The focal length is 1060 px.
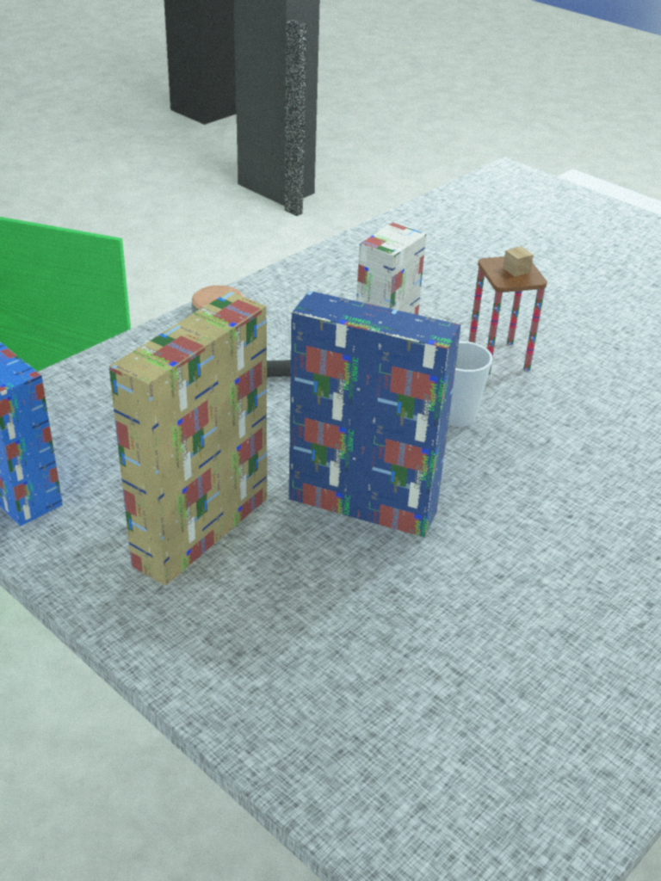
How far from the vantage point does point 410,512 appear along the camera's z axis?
131.3 cm

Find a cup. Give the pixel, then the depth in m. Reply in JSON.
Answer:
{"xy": [468, 383], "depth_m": 1.457}

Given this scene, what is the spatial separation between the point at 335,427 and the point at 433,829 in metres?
0.479

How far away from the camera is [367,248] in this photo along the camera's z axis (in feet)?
5.260

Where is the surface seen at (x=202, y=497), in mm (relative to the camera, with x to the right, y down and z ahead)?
(-150, 67, 1242)

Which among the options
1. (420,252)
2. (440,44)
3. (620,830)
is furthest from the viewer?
(440,44)

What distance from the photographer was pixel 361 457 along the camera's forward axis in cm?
129.1

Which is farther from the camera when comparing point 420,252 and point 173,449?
point 420,252

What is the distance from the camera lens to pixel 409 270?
1641mm

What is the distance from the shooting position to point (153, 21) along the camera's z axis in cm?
547.1

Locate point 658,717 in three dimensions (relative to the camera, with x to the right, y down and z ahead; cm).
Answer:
(34.8, 29.4, 112.4)

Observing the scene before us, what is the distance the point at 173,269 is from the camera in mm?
3441

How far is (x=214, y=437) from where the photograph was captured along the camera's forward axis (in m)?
1.214

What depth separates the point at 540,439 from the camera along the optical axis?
4.915 feet

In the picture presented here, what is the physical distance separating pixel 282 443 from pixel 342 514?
0.165 meters

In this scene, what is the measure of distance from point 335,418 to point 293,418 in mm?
57

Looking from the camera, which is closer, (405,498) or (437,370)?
(437,370)

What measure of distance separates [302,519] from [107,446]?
303 millimetres
